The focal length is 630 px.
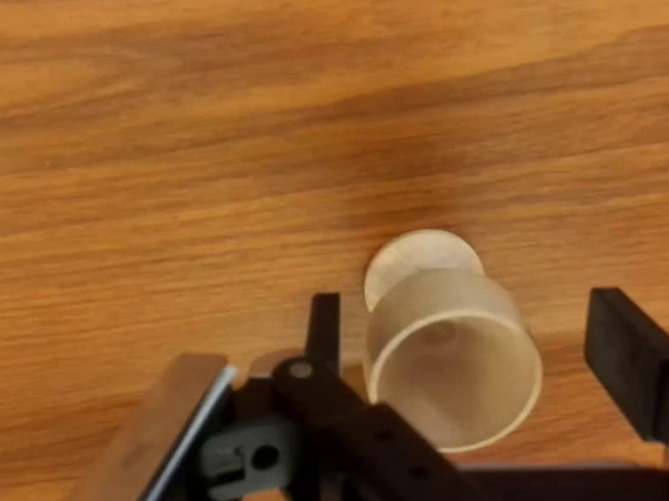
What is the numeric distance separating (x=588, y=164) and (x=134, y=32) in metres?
0.145

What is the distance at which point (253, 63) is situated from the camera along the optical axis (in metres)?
0.188

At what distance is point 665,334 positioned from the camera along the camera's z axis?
142 mm

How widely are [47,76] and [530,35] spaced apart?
14.3cm

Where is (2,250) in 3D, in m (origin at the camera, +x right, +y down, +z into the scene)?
(-0.110, 0.000, 0.215)

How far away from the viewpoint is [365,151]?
0.199 metres

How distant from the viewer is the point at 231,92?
19.1 centimetres

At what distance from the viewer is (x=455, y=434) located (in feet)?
0.556

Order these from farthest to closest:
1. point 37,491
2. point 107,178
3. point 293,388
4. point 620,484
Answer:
point 37,491
point 107,178
point 293,388
point 620,484

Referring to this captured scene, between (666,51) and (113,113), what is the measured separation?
168 mm

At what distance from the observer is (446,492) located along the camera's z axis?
0.259 feet

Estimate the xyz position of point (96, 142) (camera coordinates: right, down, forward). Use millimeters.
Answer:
(-73, -34, 199)

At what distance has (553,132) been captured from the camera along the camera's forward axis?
19.6cm

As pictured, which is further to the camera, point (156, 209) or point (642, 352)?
point (156, 209)

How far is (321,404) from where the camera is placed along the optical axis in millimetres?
104

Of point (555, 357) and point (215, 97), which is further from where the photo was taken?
point (555, 357)

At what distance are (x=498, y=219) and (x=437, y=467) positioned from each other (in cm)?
13.7
